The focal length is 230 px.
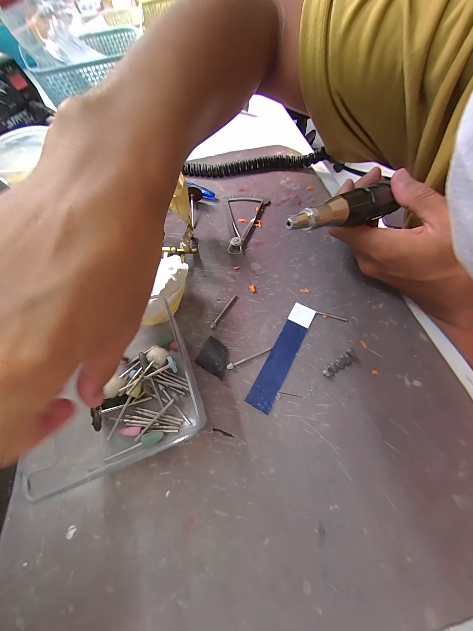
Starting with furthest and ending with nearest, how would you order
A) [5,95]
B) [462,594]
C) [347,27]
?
[5,95]
[347,27]
[462,594]

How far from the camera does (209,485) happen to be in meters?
0.163

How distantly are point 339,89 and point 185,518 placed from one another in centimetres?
35.8

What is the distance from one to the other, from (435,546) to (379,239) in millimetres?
208

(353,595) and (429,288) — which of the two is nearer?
(353,595)

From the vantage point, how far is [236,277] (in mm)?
239

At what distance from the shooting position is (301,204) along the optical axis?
281 millimetres

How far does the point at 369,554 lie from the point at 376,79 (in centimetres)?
34.4

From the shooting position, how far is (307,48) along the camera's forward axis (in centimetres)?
18.3

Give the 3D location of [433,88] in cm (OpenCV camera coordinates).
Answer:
(14.7, -16.9, 16.8)

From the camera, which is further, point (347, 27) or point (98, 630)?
point (347, 27)

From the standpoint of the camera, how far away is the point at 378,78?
0.182 m

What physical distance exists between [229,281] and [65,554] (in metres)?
0.236

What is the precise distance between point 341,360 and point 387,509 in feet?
0.330

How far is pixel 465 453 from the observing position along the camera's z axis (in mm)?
162

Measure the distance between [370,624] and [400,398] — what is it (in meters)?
0.133

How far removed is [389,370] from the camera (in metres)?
0.190

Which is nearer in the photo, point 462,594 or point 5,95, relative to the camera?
point 462,594

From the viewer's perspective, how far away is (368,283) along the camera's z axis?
0.740 feet

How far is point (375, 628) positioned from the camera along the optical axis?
5.01 inches

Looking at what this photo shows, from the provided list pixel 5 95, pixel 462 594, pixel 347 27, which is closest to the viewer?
pixel 462 594

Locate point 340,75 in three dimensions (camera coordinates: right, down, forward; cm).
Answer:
(8.6, -19.8, 18.7)

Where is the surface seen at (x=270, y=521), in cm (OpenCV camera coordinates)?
(2.3, 13.9, 15.2)
